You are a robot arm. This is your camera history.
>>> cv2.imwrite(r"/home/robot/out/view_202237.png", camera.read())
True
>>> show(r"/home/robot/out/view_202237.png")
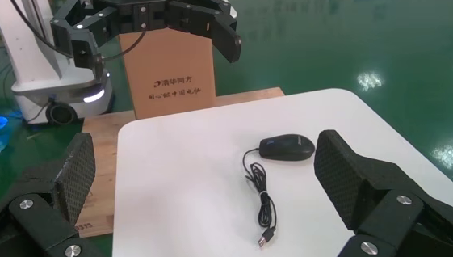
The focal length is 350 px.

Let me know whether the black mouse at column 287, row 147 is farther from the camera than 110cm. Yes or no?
No.
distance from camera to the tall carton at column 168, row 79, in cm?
153.6cm.
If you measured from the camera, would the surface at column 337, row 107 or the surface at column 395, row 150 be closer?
The surface at column 395, row 150.
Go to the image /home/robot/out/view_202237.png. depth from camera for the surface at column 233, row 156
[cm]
70.8cm.
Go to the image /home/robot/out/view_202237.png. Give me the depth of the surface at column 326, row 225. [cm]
58.0cm.
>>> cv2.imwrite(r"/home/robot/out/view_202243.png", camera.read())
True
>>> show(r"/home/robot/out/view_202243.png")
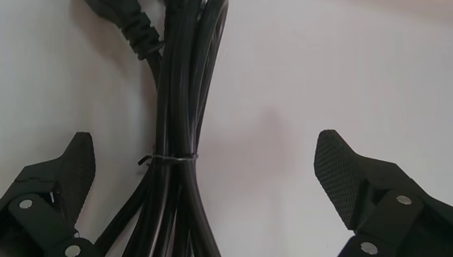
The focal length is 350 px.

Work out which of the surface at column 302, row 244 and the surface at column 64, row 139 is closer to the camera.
The surface at column 64, row 139.
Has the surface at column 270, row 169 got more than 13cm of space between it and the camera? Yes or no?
Yes.
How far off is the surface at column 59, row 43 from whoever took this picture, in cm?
14.9cm.
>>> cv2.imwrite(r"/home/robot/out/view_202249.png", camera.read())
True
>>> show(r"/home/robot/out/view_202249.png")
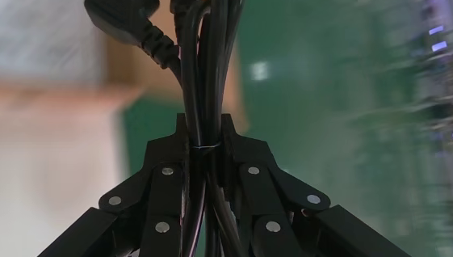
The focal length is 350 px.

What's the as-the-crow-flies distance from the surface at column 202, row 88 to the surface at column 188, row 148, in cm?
2.2cm.
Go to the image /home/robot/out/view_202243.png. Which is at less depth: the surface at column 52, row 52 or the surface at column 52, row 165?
The surface at column 52, row 165.
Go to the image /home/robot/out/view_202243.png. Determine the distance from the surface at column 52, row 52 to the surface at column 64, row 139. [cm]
4.0cm.
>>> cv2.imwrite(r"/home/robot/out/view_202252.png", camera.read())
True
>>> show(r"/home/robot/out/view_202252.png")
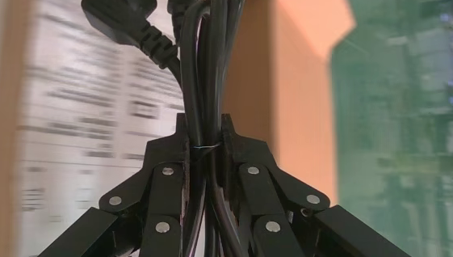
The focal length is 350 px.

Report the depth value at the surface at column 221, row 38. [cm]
12.9cm.
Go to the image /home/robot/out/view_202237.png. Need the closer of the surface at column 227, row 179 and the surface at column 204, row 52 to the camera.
The surface at column 227, row 179.
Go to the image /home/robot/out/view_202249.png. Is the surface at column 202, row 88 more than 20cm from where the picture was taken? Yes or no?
No.
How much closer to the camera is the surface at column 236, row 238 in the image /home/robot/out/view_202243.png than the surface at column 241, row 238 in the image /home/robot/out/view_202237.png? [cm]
36.1cm.
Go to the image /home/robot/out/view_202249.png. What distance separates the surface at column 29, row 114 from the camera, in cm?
27.4cm.
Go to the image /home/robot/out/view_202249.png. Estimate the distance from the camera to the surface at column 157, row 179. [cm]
10.4cm.
